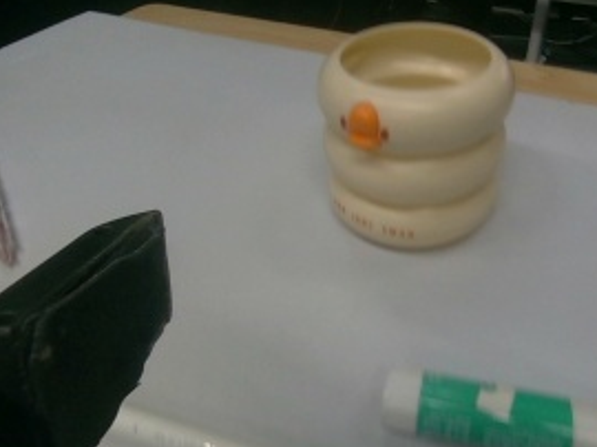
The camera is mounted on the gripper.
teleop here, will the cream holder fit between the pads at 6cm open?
no

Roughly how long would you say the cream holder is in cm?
13.1cm

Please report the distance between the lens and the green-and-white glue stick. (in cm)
17.9cm

